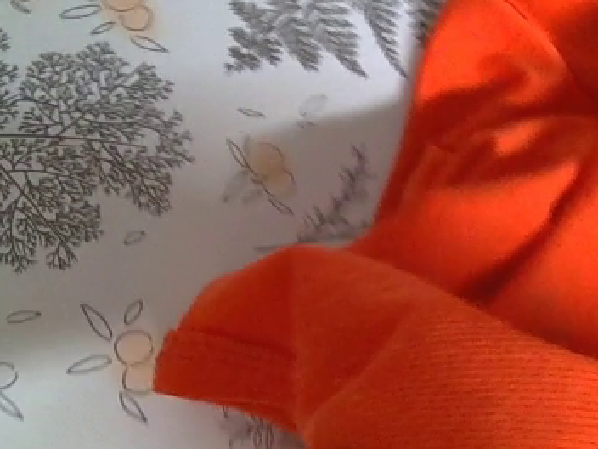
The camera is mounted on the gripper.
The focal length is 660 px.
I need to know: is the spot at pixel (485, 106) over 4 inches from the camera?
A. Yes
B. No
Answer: A
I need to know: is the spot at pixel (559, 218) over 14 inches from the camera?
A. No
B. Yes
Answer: A
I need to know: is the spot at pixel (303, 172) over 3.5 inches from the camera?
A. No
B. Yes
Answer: B
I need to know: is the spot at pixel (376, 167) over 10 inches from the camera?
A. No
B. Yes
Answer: A
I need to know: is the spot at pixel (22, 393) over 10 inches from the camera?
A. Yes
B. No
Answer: B
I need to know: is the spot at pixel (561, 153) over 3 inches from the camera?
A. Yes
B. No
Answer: A
